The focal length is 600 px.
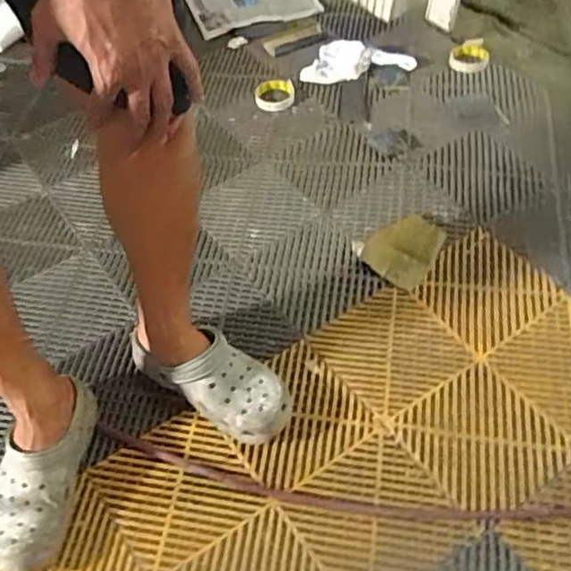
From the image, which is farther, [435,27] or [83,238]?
[435,27]

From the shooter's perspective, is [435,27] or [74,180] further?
[435,27]

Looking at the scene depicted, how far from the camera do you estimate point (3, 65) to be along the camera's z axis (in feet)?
4.86

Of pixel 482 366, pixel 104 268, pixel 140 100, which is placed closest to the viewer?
pixel 140 100

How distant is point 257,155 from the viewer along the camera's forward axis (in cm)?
128.0

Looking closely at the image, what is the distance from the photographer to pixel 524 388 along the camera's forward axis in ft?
3.05

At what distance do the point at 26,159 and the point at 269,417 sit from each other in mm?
821

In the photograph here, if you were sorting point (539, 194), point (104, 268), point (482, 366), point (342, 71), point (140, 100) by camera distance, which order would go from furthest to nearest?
point (342, 71) > point (539, 194) > point (104, 268) > point (482, 366) > point (140, 100)

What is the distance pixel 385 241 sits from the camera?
110.9cm

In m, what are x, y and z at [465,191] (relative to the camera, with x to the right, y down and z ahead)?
(0.339, -0.172, 1.196)

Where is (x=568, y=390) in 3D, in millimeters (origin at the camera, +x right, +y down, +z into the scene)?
(431, 164, 933)

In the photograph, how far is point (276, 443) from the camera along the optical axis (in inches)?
34.31

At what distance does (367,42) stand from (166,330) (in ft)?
3.07

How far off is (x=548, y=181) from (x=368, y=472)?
700mm

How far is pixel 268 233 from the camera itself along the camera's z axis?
113.4 centimetres

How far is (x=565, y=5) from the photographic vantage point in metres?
1.64

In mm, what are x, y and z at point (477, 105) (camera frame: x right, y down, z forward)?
(400, -372, 1353)

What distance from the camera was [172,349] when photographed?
2.833ft

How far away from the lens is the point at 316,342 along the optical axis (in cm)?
99.5

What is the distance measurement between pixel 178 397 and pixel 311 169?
561 mm

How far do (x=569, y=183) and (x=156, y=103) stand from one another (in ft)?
2.98

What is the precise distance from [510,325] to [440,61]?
2.371 ft

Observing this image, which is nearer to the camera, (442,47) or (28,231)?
(28,231)
